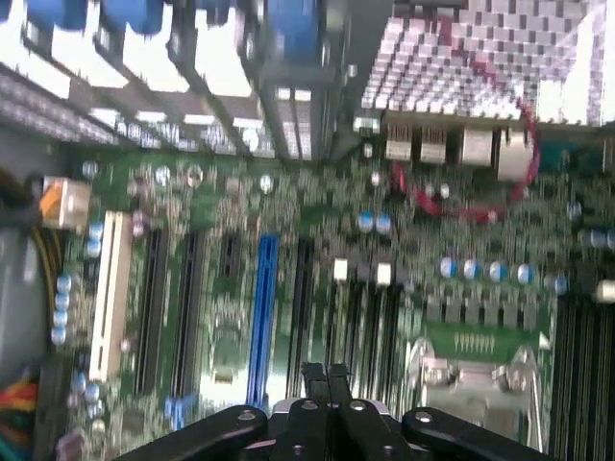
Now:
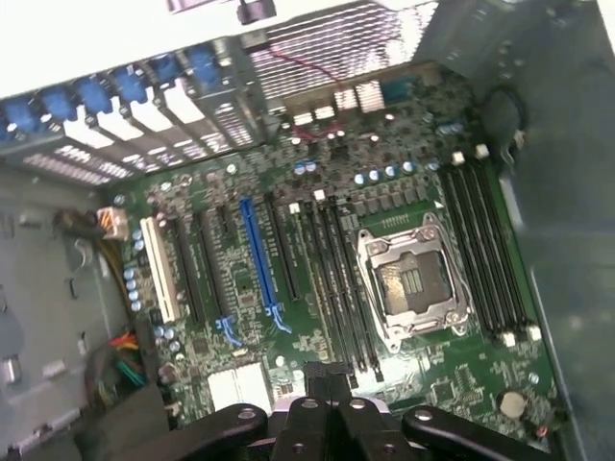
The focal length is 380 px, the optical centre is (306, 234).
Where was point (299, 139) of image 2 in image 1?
[378, 177]
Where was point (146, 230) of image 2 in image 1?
[110, 231]
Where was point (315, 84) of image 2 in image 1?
[445, 107]
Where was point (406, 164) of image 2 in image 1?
[523, 270]
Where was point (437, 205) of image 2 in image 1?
[542, 342]
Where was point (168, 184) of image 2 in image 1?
[167, 173]
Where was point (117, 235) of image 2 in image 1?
[64, 224]
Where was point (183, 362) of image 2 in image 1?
[100, 437]
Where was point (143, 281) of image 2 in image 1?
[83, 301]
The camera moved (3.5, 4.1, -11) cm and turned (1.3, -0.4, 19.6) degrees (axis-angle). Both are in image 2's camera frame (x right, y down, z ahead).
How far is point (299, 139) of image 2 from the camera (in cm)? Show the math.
In image 1: (378, 177)
Lens distortion: small
With the camera's turn undone = (378, 177) rotated by (-1.3, 0.4, -19.6) degrees = (359, 164)
Disparity in x = 359 - 299 = 60 px
Pixels from centre = 359 - 306 = 53 px
Depth = (focal length * move right - pixels from centre * move ahead) / disparity = (380 * 3.5 - 53 * (-11)) / 60 = (1330 - (-583)) / 60 = 1913 / 60 = 31.9 cm
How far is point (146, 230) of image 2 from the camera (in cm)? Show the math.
In image 1: (110, 231)
Lens distortion: small
With the camera's turn undone = (110, 231) rotated by (-1.3, 0.4, -19.6) degrees = (125, 305)
Disparity in y = 305 - 230 = 75 px
Pixels from centre = 305 - 234 = 71 px
Depth = (focal length * move down - pixels from centre * move ahead) / disparity = (380 * 4.1 - 71 * (-11)) / 75 = (1558 - (-781)) / 75 = 2339 / 75 = 31.2 cm
